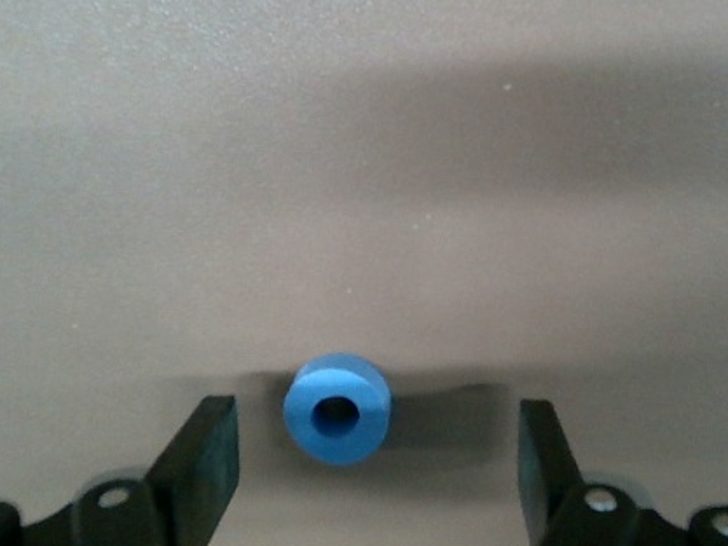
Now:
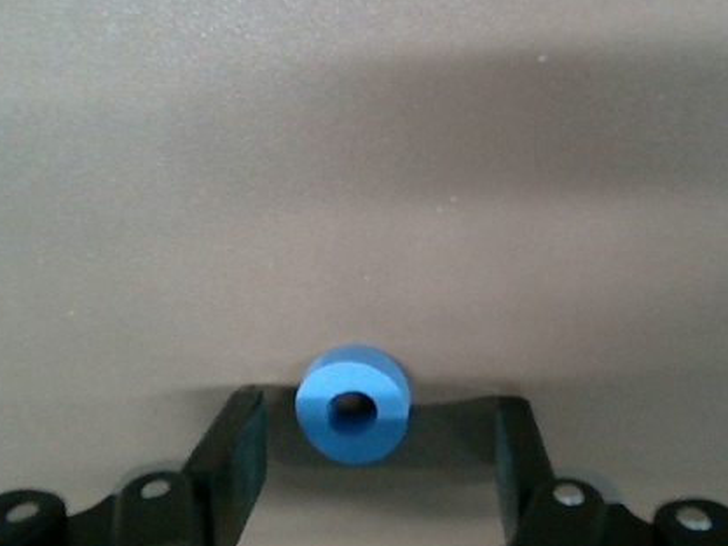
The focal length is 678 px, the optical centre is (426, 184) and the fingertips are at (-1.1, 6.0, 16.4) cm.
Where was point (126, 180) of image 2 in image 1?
[125, 201]
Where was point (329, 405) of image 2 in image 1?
[314, 410]
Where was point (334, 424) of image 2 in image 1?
[318, 428]
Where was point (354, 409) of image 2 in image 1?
[338, 413]
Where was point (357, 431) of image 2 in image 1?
[340, 434]
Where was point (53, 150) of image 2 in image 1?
[57, 174]
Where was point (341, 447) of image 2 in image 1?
[325, 449]
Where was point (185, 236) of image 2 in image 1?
[181, 253]
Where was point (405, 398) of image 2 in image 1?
[387, 404]
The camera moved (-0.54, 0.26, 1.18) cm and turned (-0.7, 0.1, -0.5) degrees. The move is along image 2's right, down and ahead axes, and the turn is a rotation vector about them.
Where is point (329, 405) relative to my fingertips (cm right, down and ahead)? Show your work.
Match in image 1: (314, 410)
Lens distortion: small, but there's too little parallax to triangulate reliably
Depth: about 14.9 cm
Right of the camera = (x - centre x) * depth / focal length = (329 - 426) * 14.9 / 678 = -2.1 cm
Down from the camera = (y - centre y) * depth / focal length = (405 - 184) * 14.9 / 678 = 4.9 cm
Offset = (right, down, depth) - fingertips = (-2.1, 4.9, 14.9) - (-1.1, 6.0, 16.4) = (-1.0, -1.1, -1.5) cm
Is that point where the fingertips would close? maybe
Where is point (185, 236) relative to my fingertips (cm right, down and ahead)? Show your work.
Match in image 1: (181, 253)
Lens distortion: small
With the camera's turn undone = (181, 253) rotated by (0.7, -0.1, 0.5) degrees = (179, 243)
Disparity in y = 243 - 236 = 7 px, too small to triangulate
Depth: about 15.0 cm
Right of the camera = (x - centre x) * depth / focal length = (185 - 426) * 15.0 / 678 = -5.3 cm
Down from the camera = (y - centre y) * depth / focal length = (236 - 184) * 15.0 / 678 = 1.2 cm
Offset = (right, down, depth) - fingertips = (-5.3, 1.2, 15.0) - (-1.1, 6.0, 16.4) = (-4.2, -4.8, -1.4) cm
Is that point where the fingertips would close? no
